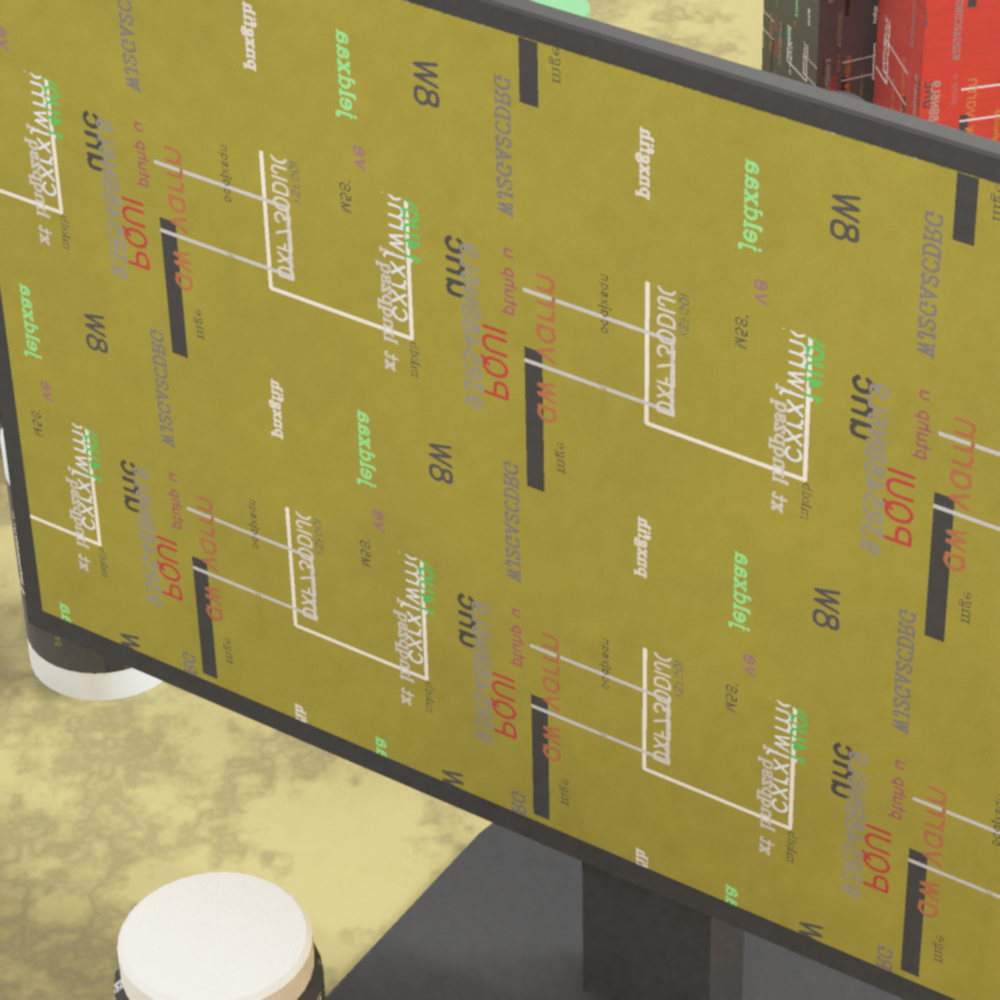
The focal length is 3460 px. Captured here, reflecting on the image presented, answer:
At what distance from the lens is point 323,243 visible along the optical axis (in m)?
1.16

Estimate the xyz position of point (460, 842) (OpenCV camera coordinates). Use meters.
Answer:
(-0.016, 0.138, 1.394)

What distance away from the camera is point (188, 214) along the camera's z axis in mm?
1188

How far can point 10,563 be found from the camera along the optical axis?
1.54 m

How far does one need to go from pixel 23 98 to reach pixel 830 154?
0.33m

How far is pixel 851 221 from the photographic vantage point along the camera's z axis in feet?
3.37

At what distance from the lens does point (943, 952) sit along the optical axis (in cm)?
117.4

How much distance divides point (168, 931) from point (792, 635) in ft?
0.76

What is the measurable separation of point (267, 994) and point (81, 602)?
253 mm

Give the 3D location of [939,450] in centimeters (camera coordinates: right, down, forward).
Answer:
(13.4, -1.5, 105.5)

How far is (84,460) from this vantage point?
50.96 inches

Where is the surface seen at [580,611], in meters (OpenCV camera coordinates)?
(0.028, 0.038, 1.185)

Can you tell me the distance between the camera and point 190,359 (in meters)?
1.23

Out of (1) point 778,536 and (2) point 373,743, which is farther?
(2) point 373,743

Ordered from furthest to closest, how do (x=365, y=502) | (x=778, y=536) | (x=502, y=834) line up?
(x=502, y=834) > (x=365, y=502) > (x=778, y=536)

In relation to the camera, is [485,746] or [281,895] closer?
[281,895]

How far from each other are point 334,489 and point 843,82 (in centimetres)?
55.9

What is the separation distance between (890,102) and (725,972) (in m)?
0.55

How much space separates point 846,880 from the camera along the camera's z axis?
3.879ft

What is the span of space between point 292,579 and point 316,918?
168 mm

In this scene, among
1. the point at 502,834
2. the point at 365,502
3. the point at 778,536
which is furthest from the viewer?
the point at 502,834

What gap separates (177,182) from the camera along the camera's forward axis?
118.3 centimetres

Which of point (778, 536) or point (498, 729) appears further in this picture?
point (498, 729)
